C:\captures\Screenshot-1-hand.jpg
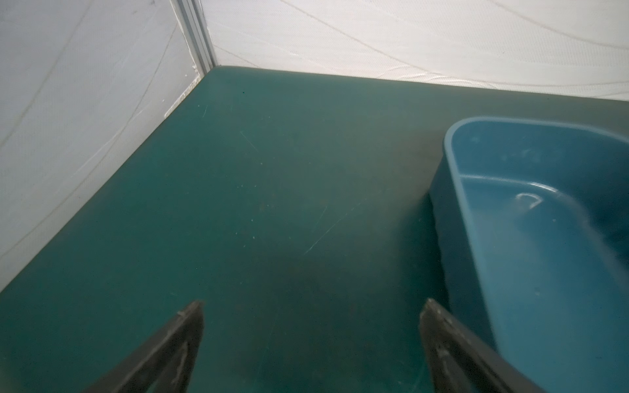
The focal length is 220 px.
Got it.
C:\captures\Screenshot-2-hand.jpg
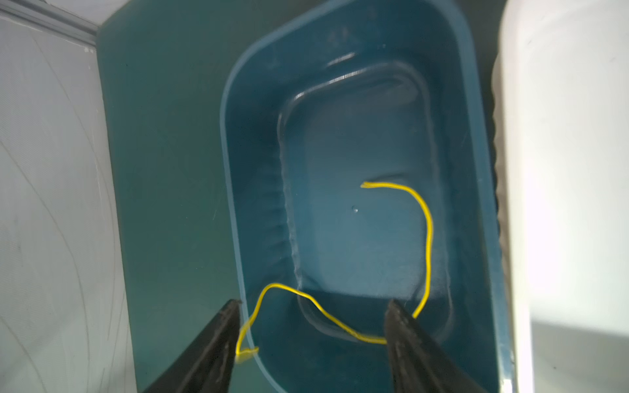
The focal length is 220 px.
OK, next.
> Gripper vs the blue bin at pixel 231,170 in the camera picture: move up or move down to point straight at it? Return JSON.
{"answer": "up"}
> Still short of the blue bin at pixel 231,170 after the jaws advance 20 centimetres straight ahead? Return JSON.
{"answer": false}
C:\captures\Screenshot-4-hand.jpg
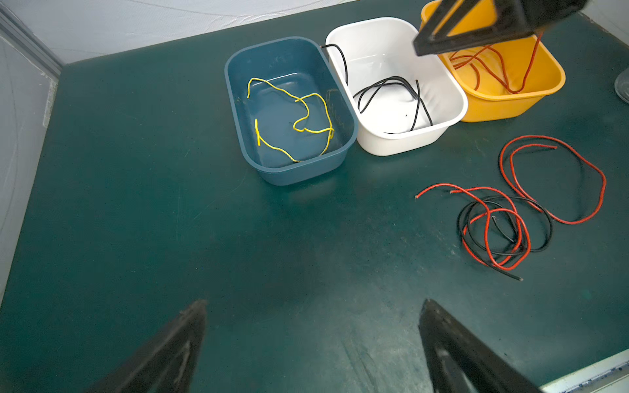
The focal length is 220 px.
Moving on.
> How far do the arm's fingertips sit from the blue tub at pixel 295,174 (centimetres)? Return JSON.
{"answer_cm": 22.0}
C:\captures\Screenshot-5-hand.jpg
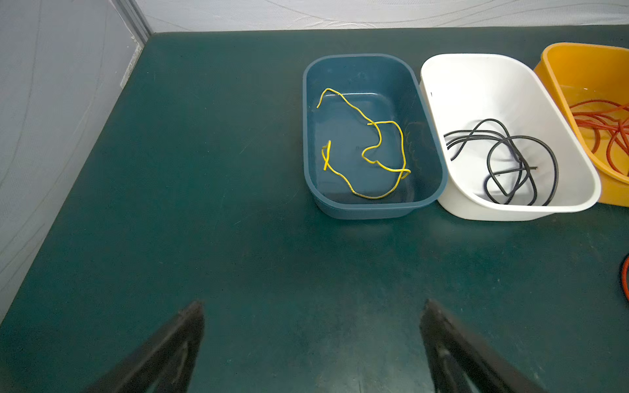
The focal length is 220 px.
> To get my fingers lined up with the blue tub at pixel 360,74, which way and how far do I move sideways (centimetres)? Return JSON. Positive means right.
{"right_cm": 8.9}
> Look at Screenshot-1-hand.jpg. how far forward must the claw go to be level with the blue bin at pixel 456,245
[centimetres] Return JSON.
{"answer_cm": 6.0}
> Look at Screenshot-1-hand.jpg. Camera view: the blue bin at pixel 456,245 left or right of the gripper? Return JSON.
{"answer": "right"}
